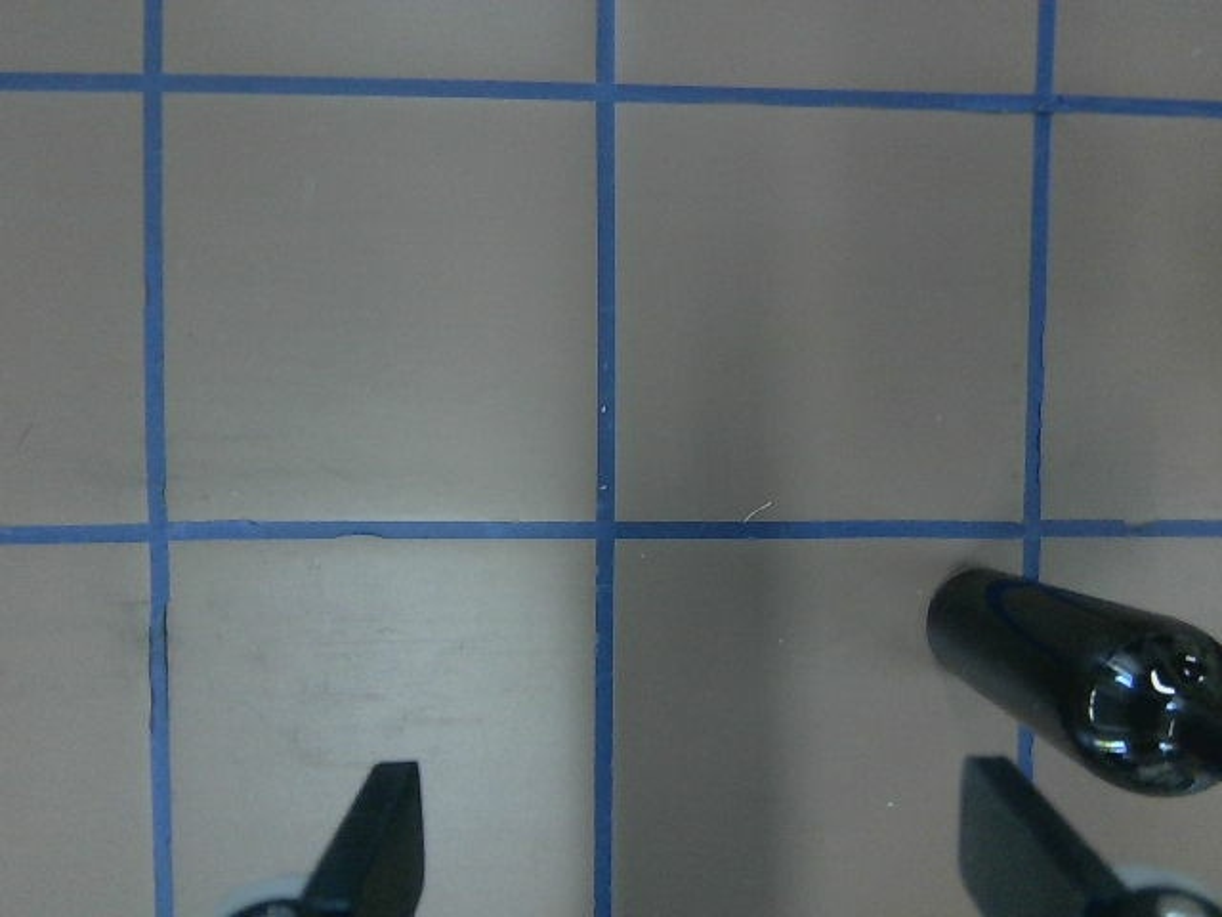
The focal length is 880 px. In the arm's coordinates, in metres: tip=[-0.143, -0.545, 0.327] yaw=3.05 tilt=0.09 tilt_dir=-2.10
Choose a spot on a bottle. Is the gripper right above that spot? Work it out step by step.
Bottle: at (1117, 682)
Where the gripper would land: (615, 553)
Offset right in the picture ≈ 0.187 m
Offset up in the picture ≈ -0.033 m
Picture right, in the arm's axes = (cos(yaw), sin(yaw)) = (cos(3.05), sin(3.05)) = (-0.996, 0.091)
Picture up, in the arm's axes = (-sin(yaw), cos(yaw)) = (-0.091, -0.996)
Move = offset right × picture right + offset up × picture up = 0.187 × (-0.996, 0.091) + (-0.033) × (-0.091, -0.996) = (-0.183, 0.050) m
New position = tip + move = (-0.143, -0.545) + (-0.183, 0.050) = (-0.326, -0.495) m
Length of the move = √((-0.183)² + 0.050²) = 0.190 m
Lined up (within 0.02 m)? 0.190 ≥ 0.02, so no
